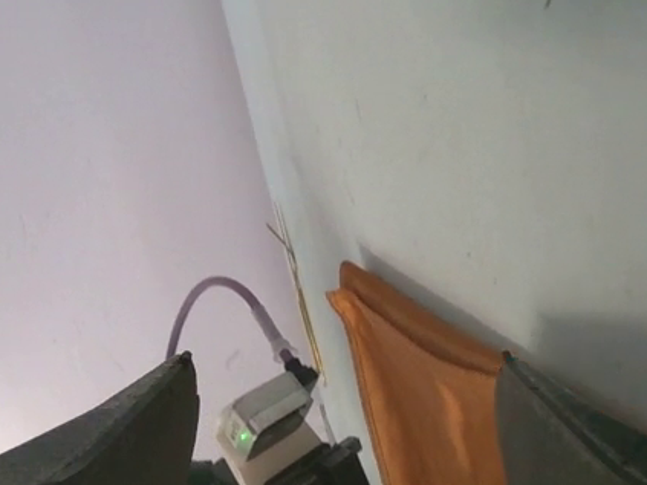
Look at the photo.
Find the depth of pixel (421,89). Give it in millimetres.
174 millimetres
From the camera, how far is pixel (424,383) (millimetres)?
224 millimetres
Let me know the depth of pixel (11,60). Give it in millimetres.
865 millimetres
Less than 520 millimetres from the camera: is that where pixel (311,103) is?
Yes
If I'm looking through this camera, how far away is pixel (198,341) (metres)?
0.997 metres
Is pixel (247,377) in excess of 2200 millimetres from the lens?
No
